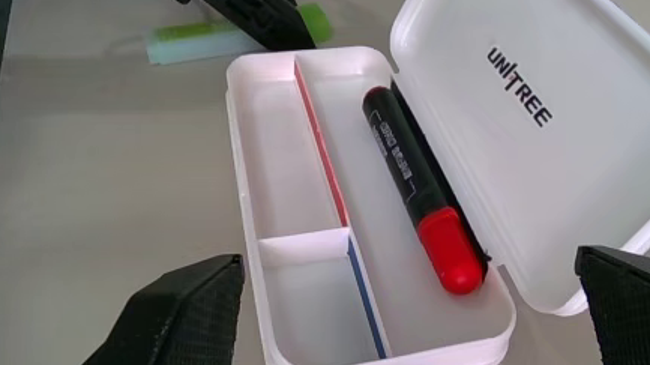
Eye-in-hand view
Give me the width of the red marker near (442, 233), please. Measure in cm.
1.6 centimetres
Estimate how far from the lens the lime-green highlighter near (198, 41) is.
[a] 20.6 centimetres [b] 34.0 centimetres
[b]
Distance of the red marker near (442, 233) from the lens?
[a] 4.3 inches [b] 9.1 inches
[b]
